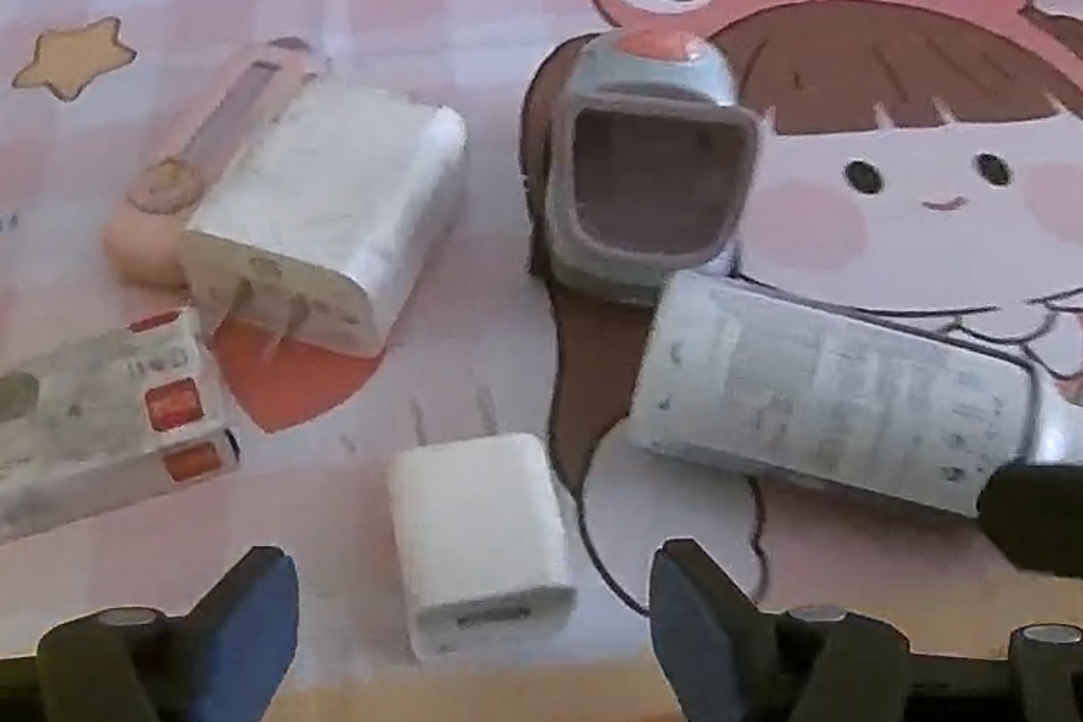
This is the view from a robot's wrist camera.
In this photo, the way the white tube located at (840,395) must go, left or right, to reach the small white charger is left.
Left/right direction to push the large white plug adapter to the white tube located at (840,395): right.
Which way the pink tube located at (206,157) moves to reach the small white charger, left or right in the image: right.
The photo shows the small white charger, relative to the small carton located at (91,431), on the right.
If the grey toy watch were picked up and set down at the white tube located at (840,395), it would have traveled across the image to the right.
The way the large white plug adapter must go, vertically in the frame, to land at the small white charger is down.
